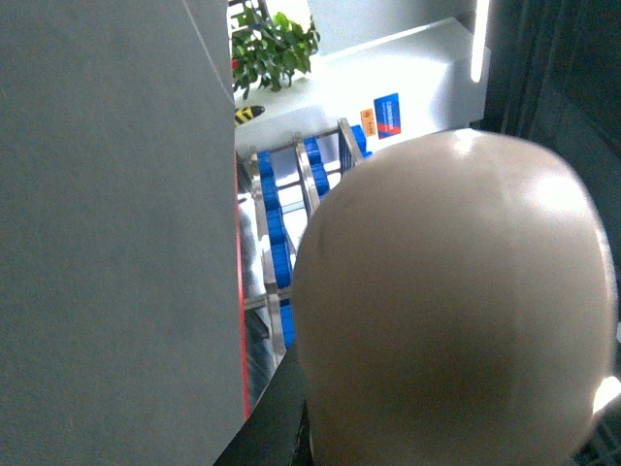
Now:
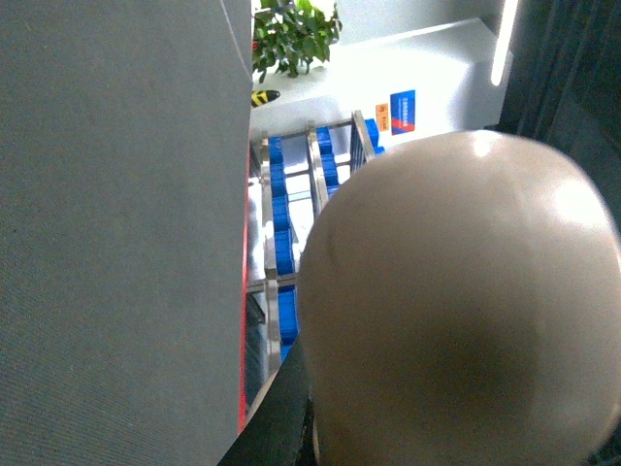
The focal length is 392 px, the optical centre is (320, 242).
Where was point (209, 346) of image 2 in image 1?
[210, 377]
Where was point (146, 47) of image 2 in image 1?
[123, 89]
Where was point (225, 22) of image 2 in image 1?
[202, 50]
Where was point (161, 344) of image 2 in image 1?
[161, 383]
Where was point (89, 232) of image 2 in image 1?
[79, 284]
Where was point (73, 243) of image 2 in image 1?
[64, 297]
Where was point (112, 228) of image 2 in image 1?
[102, 276]
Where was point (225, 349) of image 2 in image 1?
[227, 378]
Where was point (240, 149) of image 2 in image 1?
[226, 173]
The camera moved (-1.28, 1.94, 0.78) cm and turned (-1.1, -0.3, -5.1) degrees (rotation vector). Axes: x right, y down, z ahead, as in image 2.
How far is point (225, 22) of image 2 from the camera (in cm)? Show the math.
Same point in image 1: (202, 50)
Lens distortion: small
With the camera's turn undone = (202, 50) rotated by (1.1, 0.3, 5.1) degrees = (221, 31)
Parallax in y = 31 - 22 = 9 px, too small to triangulate
Depth by eye ~ 105.1 cm
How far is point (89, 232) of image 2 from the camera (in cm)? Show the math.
Same point in image 1: (79, 284)
Lens distortion: small
With the camera's turn undone = (79, 284) rotated by (1.1, 0.3, 5.1) degrees = (80, 255)
Parallax in y = 255 - 232 = 23 px
Pixels from centre = 255 - 242 = 13 px
Depth = (focal length * move down - pixels from centre * move ahead) / parallax = (392 * 1.94 - 13 * 0.78) / 23 = (760.48 - 10.14) / 23 = 750.34 / 23 = 32.6 cm
